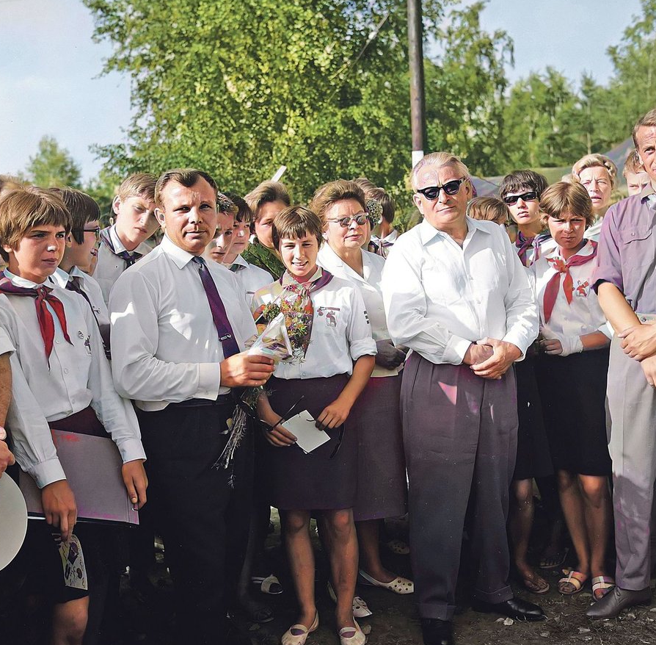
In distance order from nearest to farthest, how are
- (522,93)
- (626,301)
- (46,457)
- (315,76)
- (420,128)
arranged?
(46,457) < (626,301) < (420,128) < (315,76) < (522,93)

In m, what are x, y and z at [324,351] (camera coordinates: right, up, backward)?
(-0.02, -0.15, -4.23)

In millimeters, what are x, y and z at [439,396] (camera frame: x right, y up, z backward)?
(589, -391, -4365)

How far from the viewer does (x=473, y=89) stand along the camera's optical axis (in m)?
18.8

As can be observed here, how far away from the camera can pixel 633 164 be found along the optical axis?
537 cm

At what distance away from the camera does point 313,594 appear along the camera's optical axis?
14.4 ft

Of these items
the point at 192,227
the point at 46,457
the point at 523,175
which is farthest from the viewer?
the point at 523,175

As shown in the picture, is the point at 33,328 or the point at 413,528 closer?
the point at 33,328

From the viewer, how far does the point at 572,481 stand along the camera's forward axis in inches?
194

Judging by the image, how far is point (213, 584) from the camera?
11.6ft

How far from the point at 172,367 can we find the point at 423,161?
189 centimetres

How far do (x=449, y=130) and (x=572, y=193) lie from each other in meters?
14.1

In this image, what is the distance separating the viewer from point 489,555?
4482mm

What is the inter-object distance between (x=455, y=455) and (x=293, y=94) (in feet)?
43.5

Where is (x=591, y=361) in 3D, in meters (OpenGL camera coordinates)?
(1.54, -0.23, -4.82)

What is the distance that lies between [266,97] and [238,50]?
1252 mm

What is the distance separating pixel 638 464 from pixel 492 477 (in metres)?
0.80

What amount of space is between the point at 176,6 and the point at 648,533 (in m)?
16.8

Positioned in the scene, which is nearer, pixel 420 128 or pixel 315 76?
pixel 420 128

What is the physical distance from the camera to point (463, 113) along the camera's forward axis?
1862 cm

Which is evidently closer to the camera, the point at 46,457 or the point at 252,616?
the point at 46,457

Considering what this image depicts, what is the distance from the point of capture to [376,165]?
1668 cm

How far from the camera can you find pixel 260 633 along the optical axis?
4.36 m
